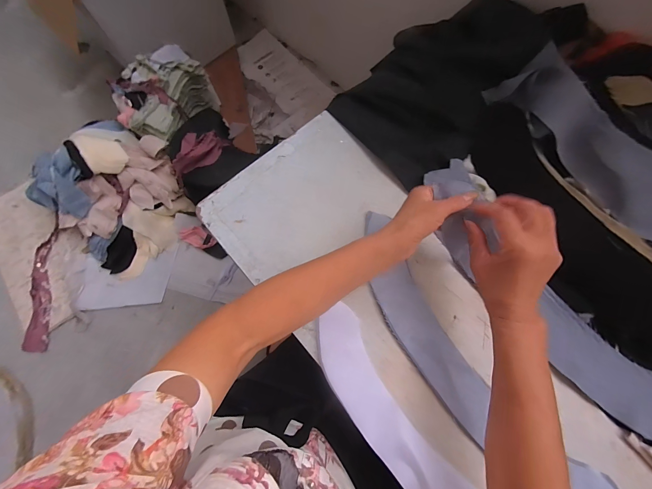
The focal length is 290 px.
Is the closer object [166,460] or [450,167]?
[166,460]

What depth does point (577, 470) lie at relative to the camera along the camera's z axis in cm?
35.0

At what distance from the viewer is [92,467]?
0.529ft

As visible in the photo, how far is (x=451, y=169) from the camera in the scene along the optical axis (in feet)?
1.465

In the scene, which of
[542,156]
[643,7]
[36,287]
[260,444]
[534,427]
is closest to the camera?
[534,427]

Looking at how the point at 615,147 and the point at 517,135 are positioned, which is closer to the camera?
the point at 615,147

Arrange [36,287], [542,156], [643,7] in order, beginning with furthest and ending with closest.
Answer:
[36,287] > [643,7] > [542,156]

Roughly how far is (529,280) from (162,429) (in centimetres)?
32.8

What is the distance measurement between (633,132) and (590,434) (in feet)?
1.351

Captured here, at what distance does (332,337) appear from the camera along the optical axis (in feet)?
1.279

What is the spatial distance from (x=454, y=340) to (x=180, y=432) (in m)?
0.345

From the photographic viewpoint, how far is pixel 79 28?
3.544 feet

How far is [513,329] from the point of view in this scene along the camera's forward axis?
289 mm

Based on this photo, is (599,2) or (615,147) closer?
(615,147)

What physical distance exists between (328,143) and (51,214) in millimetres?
980

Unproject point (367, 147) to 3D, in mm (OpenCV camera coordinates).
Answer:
(70, -164, 484)

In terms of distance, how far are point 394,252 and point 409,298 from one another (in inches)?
4.89

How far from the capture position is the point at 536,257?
266 mm

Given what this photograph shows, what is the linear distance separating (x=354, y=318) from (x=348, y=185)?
0.210 m

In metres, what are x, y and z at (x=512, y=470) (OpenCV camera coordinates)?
(0.168, 0.204, 0.259)

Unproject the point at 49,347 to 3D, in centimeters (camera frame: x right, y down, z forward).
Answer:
(-76.5, 28.5, 79.4)

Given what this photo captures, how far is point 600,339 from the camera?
385mm

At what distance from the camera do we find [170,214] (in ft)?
2.860
